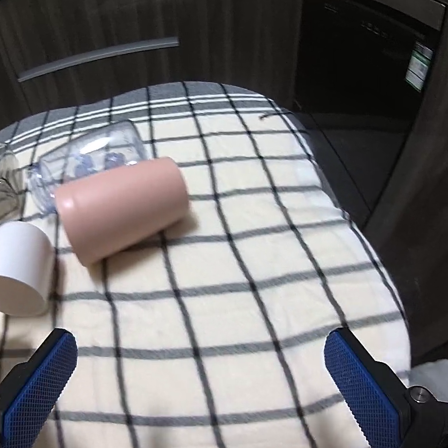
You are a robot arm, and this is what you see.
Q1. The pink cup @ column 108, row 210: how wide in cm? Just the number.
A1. 6.3

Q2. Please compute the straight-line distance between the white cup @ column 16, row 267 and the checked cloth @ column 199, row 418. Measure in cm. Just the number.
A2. 17.1

